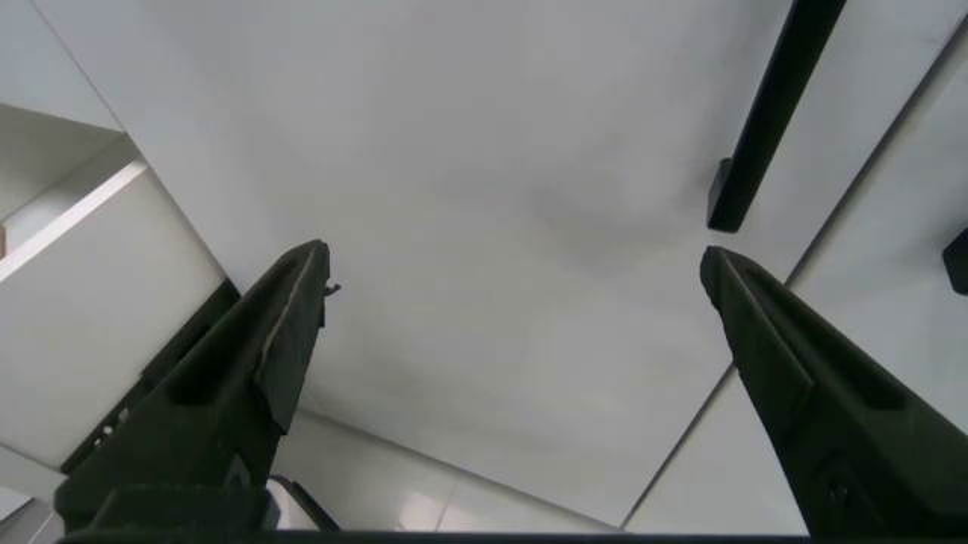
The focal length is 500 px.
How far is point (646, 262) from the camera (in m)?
0.229
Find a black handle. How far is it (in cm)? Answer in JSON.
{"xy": [767, 115], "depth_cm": 13.8}
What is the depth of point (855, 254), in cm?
18.5
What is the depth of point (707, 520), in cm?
40.8
